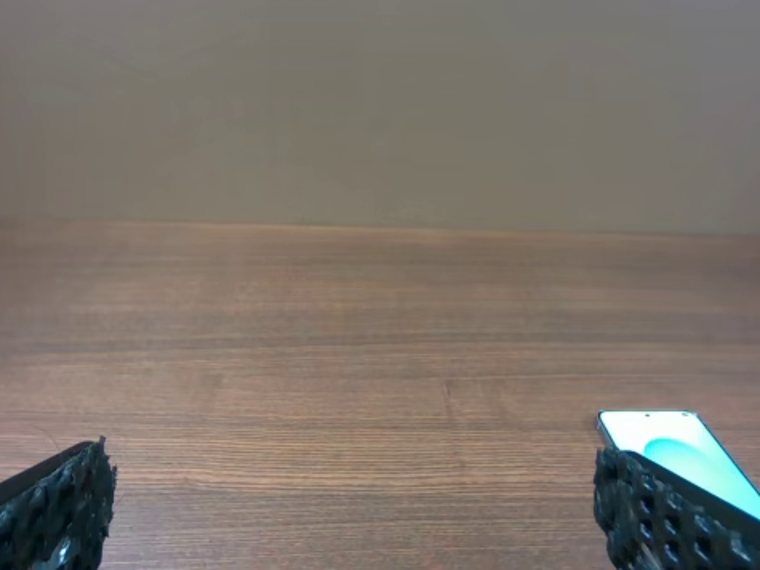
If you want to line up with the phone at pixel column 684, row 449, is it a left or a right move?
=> right
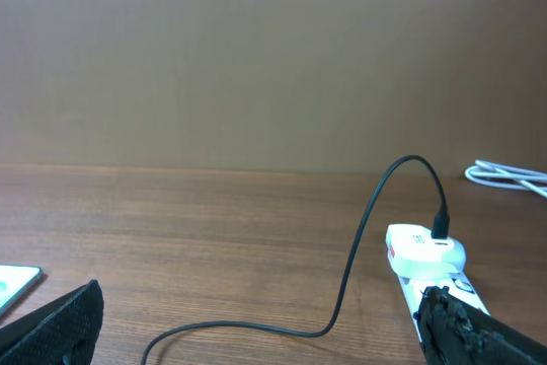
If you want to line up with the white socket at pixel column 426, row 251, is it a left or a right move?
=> right
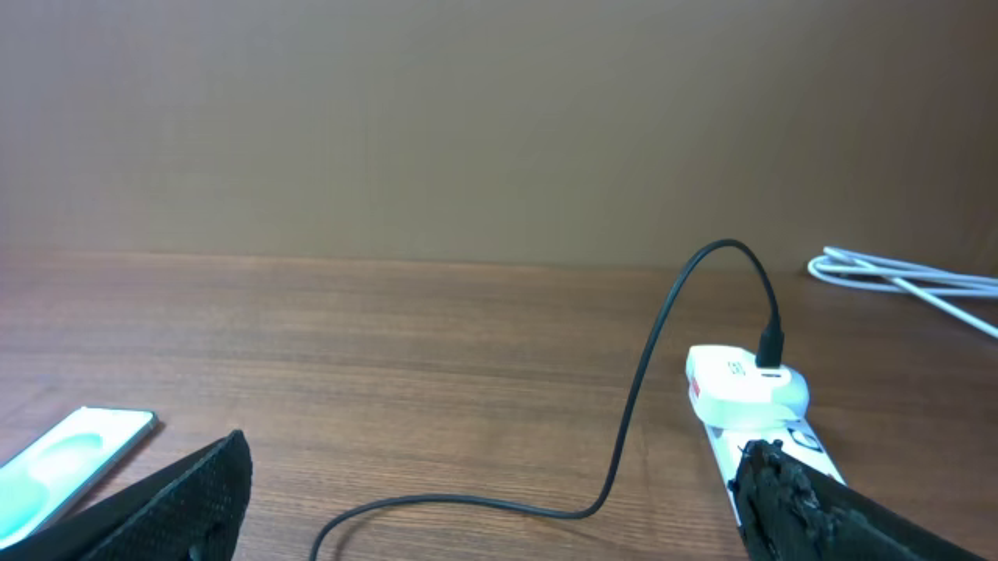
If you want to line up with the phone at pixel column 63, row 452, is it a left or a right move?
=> left
